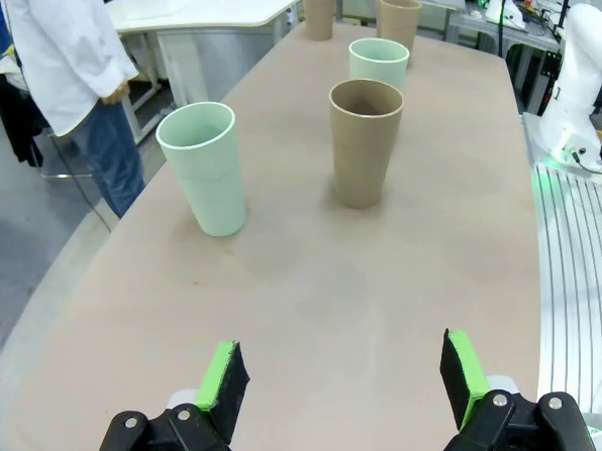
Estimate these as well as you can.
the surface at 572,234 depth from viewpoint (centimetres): 63.1
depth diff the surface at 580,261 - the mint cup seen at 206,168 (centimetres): 20.3
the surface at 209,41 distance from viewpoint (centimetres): 205.2
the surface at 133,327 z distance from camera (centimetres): 40.4
